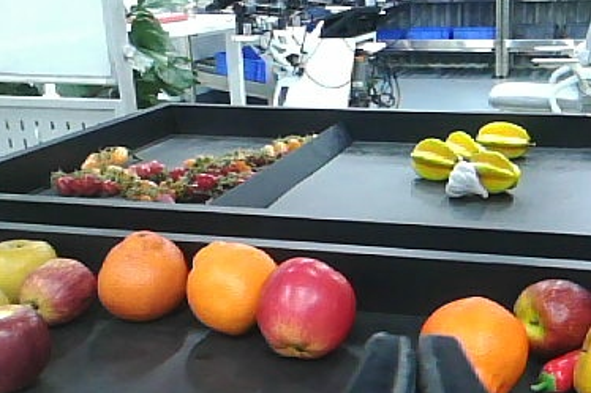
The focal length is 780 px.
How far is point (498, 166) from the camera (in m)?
1.277
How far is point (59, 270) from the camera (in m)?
0.846
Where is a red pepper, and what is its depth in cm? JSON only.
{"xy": [553, 381], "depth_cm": 68.0}
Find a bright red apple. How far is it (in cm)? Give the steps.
Location: (558, 310)
Edge pixels: (546, 280), (571, 350)
Size in the image = √((571 - 546)² + (350 - 280)²) = 74 px
Actual size ≈ 6.9 cm
Depth = focal length × actual size / size in the image = 780 × 6.9 / 74 = 72.7 cm
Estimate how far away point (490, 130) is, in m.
1.503
